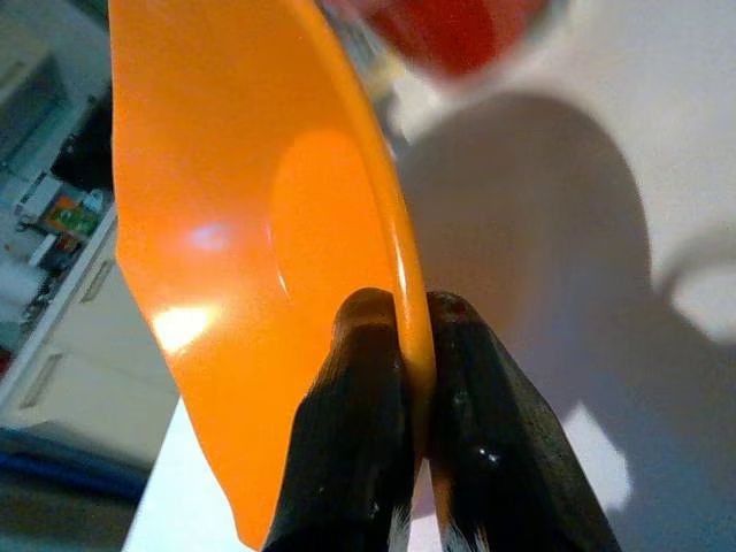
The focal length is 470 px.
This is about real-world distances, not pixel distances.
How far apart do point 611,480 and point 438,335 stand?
8.5 centimetres

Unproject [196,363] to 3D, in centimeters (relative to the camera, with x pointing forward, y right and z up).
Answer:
(22.6, -8.4, -4.6)

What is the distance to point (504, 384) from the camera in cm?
6.5

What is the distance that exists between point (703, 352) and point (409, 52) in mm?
199

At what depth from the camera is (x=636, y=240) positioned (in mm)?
151

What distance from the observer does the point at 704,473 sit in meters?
0.11

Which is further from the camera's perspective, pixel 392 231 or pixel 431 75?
pixel 431 75

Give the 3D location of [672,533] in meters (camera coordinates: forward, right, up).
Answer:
(0.110, 0.071, -0.062)

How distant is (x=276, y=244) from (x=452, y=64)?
0.454 feet

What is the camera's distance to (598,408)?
0.14 m

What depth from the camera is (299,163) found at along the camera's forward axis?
182 millimetres

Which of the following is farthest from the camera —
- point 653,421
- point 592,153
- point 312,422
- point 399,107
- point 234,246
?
point 399,107

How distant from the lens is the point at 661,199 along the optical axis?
15.2cm

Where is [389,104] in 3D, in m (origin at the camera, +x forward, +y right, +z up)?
(0.348, 0.016, 0.124)

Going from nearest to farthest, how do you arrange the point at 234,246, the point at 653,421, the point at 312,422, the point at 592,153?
the point at 312,422 → the point at 653,421 → the point at 592,153 → the point at 234,246

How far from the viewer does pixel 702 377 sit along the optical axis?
121 mm

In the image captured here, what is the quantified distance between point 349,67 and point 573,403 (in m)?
0.12

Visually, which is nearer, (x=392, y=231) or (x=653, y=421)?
(x=392, y=231)

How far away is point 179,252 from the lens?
0.23m

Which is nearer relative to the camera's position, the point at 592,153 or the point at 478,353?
the point at 478,353

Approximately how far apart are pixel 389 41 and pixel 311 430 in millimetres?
237

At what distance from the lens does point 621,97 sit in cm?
18.8

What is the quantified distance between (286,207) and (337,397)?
147mm
